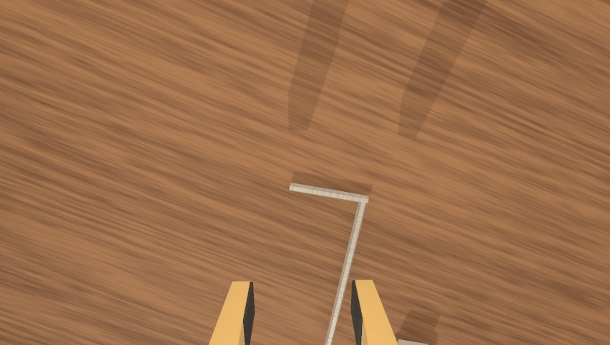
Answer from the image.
**Question:** How far does the camera sit from the hex key located at (350,247)?
Options: 14.5 centimetres | 22.2 centimetres | 6.2 centimetres | 9.5 centimetres
**Answer:** 14.5 centimetres

**Question:** How far does the camera sit from the spot at pixel (439,47)?
Options: 18.0 centimetres | 26.2 centimetres | 12.4 centimetres | 38.0 centimetres
**Answer:** 12.4 centimetres

**Question:** How far does the camera sit from the spot at pixel (356,270)?
Options: 4.6 centimetres | 15.1 centimetres | 8.3 centimetres
**Answer:** 15.1 centimetres

**Question:** How far does the camera sit from the spot at pixel (193,36)?
Options: 12.5 centimetres | 20.8 centimetres
**Answer:** 12.5 centimetres

**Question:** How far does the camera sit from the spot at pixel (159,212)?
Options: 64.6 centimetres | 23.9 centimetres | 14.5 centimetres | 39.3 centimetres
**Answer:** 14.5 centimetres

**Question:** How far does the camera sit from the spot at pixel (565,282)?
Options: 6.9 centimetres | 15.1 centimetres
**Answer:** 15.1 centimetres

